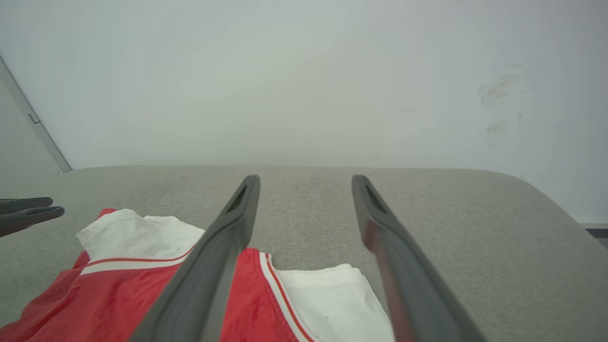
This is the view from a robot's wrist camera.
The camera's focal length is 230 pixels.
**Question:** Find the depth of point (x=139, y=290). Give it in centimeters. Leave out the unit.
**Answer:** 22.7

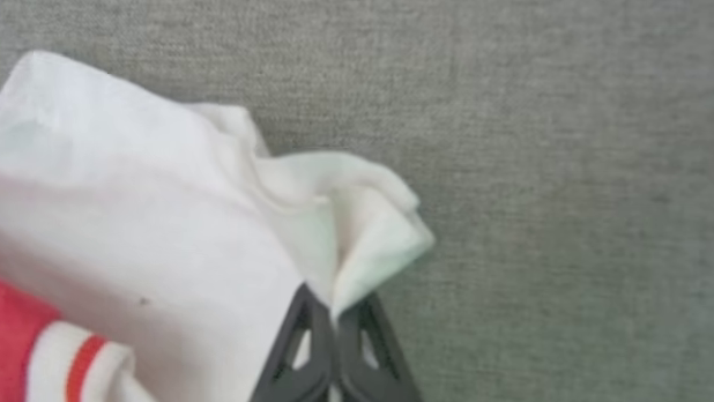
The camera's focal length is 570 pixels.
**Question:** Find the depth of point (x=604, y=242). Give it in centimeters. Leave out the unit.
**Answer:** 12.4

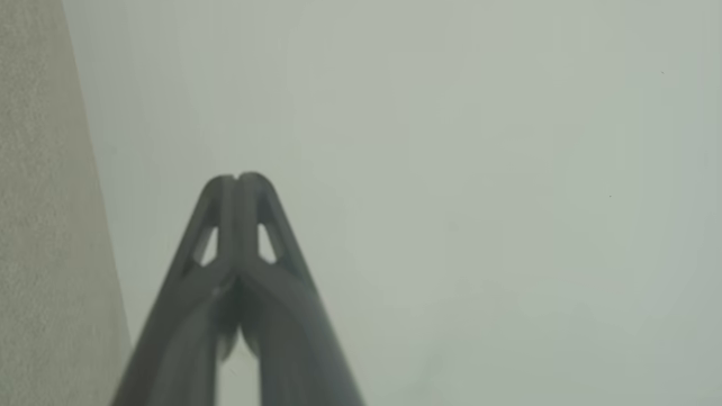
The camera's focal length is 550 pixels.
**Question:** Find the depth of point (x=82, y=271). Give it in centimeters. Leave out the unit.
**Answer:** 36.3

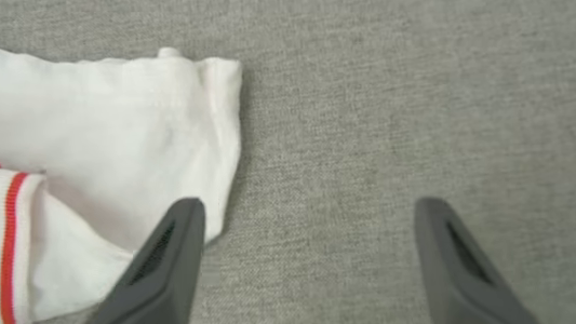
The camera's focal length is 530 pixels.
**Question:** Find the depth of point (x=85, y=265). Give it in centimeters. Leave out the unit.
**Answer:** 16.3

